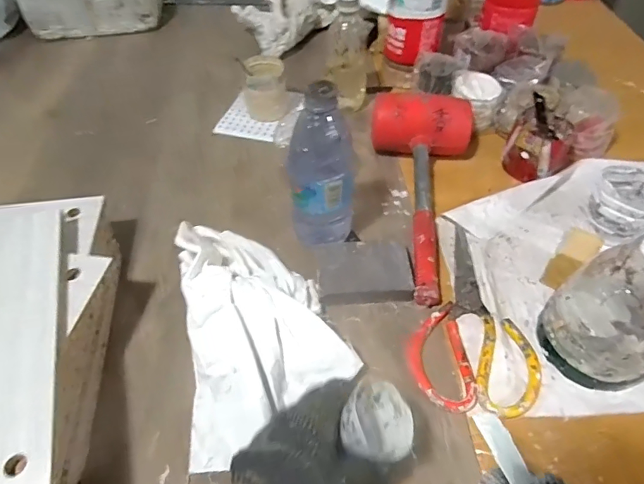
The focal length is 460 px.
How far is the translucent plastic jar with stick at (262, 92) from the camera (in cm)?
69.2
